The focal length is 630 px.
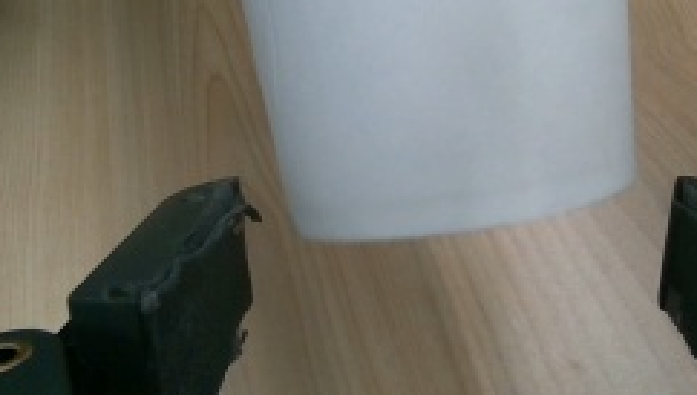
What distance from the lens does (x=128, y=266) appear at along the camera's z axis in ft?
0.250

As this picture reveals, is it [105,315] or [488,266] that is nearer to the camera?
[105,315]

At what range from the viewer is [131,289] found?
0.071m

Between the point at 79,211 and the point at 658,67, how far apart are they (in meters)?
0.223

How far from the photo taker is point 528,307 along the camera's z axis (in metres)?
0.185

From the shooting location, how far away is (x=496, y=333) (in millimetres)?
183

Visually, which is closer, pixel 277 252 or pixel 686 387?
pixel 686 387

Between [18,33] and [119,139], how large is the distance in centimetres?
10.2

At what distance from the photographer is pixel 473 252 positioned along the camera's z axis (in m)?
0.199

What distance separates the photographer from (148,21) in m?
0.298

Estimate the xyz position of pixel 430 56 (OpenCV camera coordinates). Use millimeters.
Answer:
(14, -24, 104)

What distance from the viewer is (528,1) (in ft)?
0.332

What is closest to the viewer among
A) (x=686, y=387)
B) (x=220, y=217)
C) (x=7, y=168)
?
(x=220, y=217)

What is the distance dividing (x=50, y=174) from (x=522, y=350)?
0.627 feet

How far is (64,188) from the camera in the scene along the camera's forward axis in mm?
249

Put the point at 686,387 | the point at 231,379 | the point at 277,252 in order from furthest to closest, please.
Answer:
1. the point at 277,252
2. the point at 231,379
3. the point at 686,387

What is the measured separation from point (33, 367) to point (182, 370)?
0.054ft

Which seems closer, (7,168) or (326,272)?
(326,272)

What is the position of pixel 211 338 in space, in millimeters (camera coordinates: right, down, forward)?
(-18, 19, 85)

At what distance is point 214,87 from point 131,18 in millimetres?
71

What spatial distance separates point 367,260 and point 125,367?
0.138 m

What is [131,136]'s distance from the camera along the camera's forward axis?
10.16 inches

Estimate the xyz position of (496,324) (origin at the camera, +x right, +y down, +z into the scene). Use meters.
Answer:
(0.044, 0.038, 0.184)
